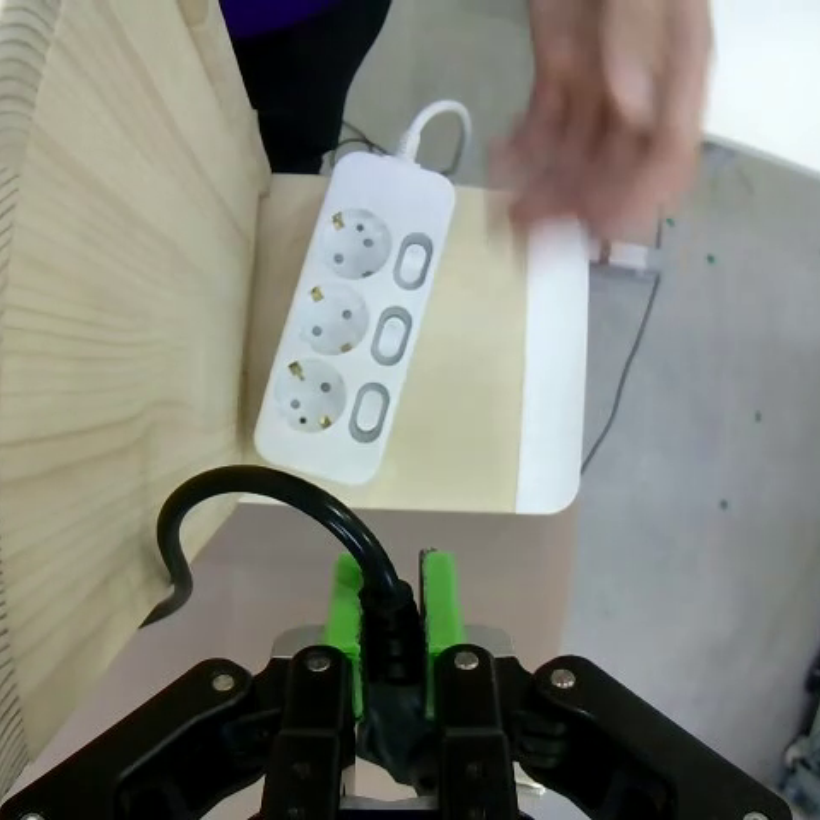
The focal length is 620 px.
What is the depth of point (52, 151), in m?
0.09
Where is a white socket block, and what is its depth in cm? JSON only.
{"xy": [351, 333], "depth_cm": 32.0}
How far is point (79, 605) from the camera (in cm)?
12.4
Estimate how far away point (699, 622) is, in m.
1.40
